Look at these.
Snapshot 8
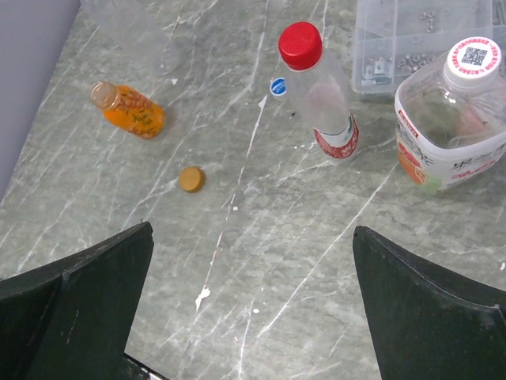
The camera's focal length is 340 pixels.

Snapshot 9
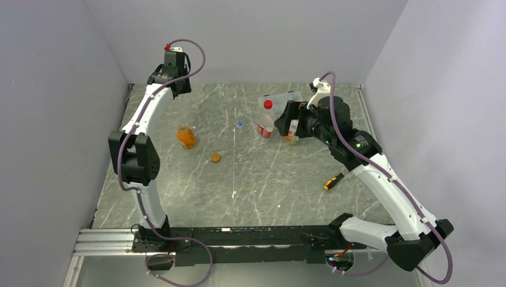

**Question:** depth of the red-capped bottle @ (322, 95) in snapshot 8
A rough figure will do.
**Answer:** The camera is 12 inches from the red-capped bottle @ (322, 95) in snapshot 8.

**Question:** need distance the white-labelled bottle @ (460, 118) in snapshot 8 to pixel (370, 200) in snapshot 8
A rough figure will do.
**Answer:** Looks like 8 inches.

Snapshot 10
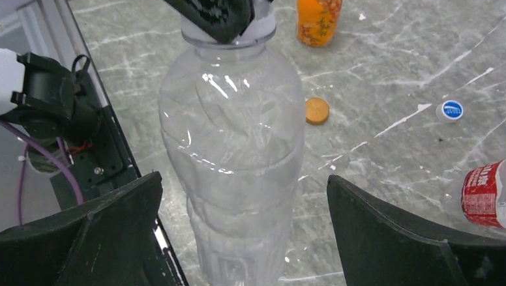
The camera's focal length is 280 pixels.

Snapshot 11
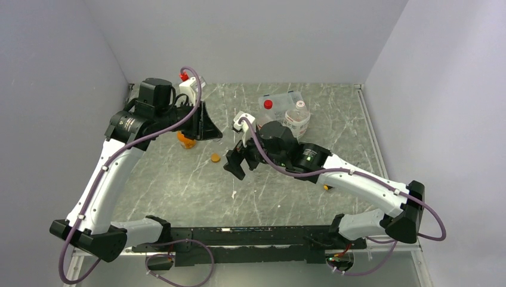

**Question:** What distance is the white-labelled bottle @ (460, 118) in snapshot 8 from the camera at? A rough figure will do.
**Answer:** Around 9 inches.

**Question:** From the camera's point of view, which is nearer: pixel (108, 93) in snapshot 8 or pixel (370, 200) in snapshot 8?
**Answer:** Pixel (370, 200) in snapshot 8 is closer.

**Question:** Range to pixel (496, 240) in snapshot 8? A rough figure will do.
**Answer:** Looks like 14 inches.

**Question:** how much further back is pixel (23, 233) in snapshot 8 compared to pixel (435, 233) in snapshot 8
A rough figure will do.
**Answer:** The gap is 11 inches.

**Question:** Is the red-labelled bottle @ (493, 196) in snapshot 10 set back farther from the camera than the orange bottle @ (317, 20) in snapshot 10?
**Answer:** No

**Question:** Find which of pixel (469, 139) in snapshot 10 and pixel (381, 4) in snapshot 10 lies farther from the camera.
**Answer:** Pixel (381, 4) in snapshot 10 is the more distant one.

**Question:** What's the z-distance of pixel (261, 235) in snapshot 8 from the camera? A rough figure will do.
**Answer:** It's about 19 inches away.

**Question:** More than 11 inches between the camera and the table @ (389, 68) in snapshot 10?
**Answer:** Yes

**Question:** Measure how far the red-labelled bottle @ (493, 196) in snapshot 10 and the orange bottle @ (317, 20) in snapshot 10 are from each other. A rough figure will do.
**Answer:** The distance is about 12 inches.

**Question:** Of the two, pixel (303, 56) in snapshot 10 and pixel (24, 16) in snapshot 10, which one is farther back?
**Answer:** Pixel (24, 16) in snapshot 10 is deeper.

